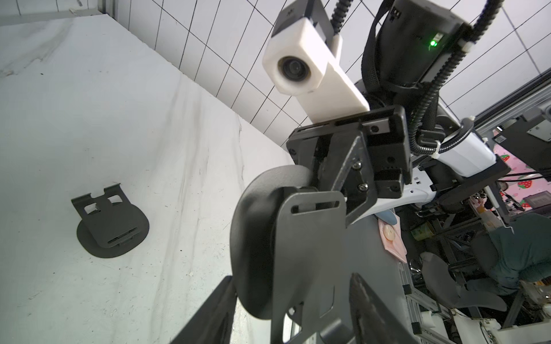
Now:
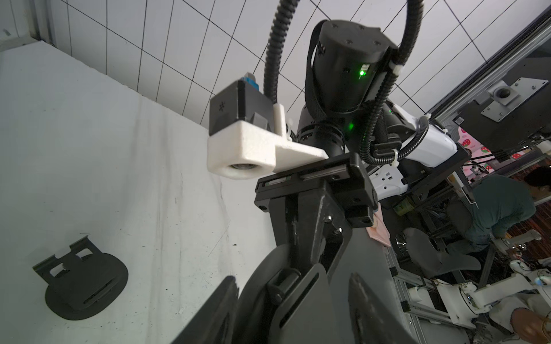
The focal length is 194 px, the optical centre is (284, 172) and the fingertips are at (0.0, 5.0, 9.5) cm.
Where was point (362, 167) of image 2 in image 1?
[405, 127]
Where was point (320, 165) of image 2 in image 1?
[360, 116]
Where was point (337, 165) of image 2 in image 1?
[378, 118]
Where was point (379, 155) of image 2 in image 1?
[423, 142]
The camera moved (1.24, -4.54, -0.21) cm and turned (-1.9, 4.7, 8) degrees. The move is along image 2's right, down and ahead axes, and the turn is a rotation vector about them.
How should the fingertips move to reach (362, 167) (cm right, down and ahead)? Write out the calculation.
In image 1: (405, 127)
Lens distortion: small
Corrected for the turn = (405, 127) rotated by (1.9, -4.7, -8) degrees = (378, 108)
Disparity in y = 108 - 167 = -59 px
Pixels from centre = 108 - 172 = -64 px
Depth = (focal length · move down - pixels from centre · move ahead) / disparity = (194 · (-4.54) - (-64) · (-0.21)) / (-59) = (-880.76 - 13.44) / (-59) = -894.2 / (-59) = 15.2 cm
Right of the camera = (x - centre x) · depth / focal length = (362 - 284) · 15.2 / 194 = 6.1 cm
Down from the camera = (y - centre y) · depth / focal length = (167 - 172) · 15.2 / 194 = -0.4 cm
Offset = (right, down, depth) - fingertips = (6.1, -0.4, 15.2) - (0.0, 5.0, 9.5) = (6.1, -5.4, 5.7) cm
Between the fingers? no
